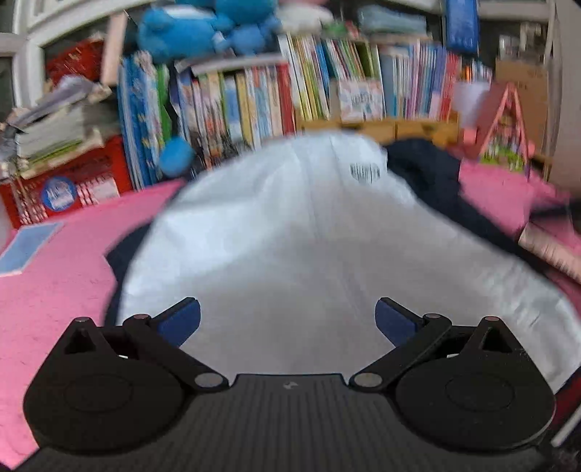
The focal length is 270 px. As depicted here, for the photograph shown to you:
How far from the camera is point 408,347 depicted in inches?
2.84

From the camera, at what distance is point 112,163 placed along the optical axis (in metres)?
0.436

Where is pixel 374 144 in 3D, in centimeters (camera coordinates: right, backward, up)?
(12.9, -39.4, 14.0)

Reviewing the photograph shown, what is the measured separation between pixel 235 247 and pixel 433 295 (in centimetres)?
19.3

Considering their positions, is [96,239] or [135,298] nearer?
[135,298]

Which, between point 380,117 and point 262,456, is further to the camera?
point 380,117

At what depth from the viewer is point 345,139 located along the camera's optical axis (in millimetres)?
379

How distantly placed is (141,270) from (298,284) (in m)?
0.144

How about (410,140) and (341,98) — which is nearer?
(410,140)

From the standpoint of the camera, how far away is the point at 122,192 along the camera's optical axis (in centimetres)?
46.8

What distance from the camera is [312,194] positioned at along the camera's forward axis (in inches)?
12.51

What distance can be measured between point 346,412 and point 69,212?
0.626m

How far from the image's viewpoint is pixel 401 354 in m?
0.069

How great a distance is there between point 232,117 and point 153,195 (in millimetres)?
228

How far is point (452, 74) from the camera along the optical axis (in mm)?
567

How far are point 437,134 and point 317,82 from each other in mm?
336

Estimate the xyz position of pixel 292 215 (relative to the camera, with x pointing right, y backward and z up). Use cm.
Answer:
(0.2, -30.3, 2.2)

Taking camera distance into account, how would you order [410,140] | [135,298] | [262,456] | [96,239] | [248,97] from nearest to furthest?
[262,456]
[135,298]
[96,239]
[410,140]
[248,97]

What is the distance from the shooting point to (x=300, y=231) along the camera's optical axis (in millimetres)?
291

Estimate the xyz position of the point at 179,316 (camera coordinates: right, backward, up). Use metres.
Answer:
(-0.048, -0.108, -0.035)

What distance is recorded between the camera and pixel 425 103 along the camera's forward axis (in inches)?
23.90

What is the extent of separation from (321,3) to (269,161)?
0.501m

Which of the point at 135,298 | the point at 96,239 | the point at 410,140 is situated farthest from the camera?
the point at 410,140
